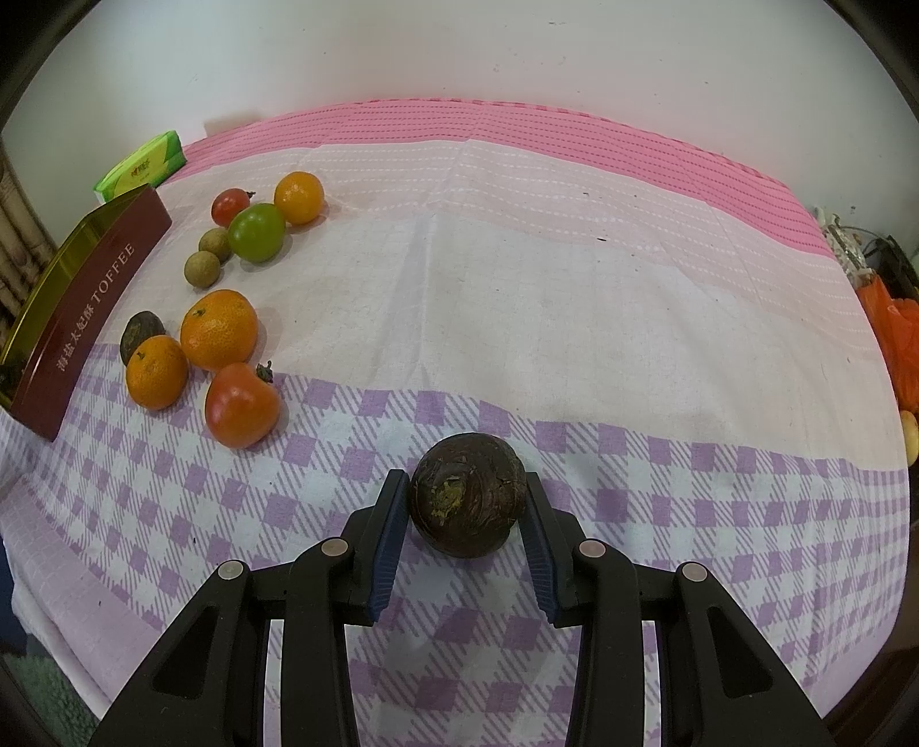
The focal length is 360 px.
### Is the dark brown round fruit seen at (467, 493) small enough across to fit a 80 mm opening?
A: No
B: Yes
B

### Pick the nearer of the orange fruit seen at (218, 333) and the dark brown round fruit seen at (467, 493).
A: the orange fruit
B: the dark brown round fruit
B

